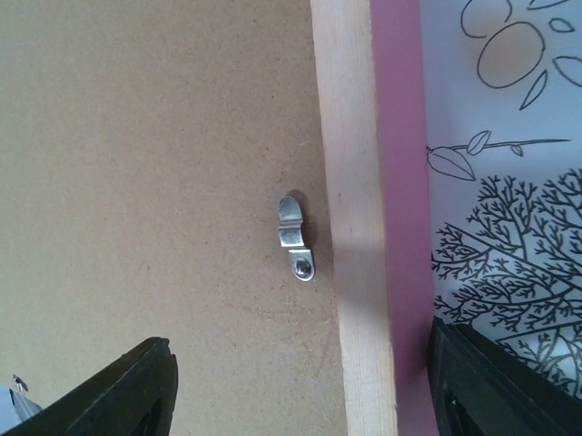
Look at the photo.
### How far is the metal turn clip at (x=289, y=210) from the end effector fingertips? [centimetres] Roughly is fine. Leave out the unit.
4

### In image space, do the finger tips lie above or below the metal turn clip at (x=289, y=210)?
below

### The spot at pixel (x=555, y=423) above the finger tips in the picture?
no

